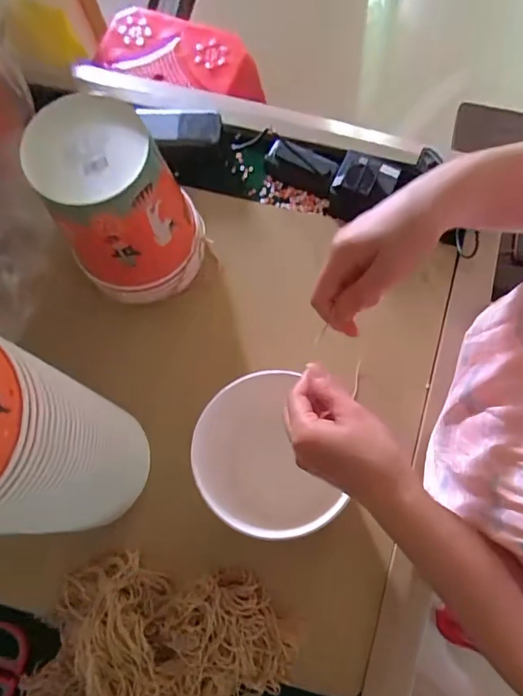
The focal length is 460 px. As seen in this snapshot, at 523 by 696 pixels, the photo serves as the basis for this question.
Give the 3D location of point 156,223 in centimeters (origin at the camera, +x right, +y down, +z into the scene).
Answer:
(-11.4, -13.0, 57.4)

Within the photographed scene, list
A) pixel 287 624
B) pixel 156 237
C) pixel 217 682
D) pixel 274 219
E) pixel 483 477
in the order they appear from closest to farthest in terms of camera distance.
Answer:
1. pixel 483 477
2. pixel 217 682
3. pixel 287 624
4. pixel 156 237
5. pixel 274 219

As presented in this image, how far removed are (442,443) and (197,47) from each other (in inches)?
36.84

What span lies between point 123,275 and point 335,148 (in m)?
0.36

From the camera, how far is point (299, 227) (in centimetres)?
69.8

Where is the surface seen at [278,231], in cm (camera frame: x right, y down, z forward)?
(2.9, -15.5, 70.1)

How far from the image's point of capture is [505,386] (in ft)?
1.16

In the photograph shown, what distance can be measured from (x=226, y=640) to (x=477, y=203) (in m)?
0.47

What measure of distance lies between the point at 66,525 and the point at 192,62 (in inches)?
36.63

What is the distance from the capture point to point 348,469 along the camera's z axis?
312 mm

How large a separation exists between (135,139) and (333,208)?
0.904 ft

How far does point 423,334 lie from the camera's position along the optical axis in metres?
0.60

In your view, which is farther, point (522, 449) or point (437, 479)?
point (437, 479)

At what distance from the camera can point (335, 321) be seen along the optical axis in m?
0.36

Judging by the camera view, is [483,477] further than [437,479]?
No

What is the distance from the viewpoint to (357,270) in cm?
34.3

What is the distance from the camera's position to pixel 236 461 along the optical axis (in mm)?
531

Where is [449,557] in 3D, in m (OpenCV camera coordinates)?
(0.137, 0.152, 0.298)

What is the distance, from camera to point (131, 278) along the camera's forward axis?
2.024ft

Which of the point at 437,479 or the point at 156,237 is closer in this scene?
the point at 437,479

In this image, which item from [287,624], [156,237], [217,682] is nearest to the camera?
[217,682]

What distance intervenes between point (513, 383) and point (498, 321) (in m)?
0.07

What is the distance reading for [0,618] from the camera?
0.53m
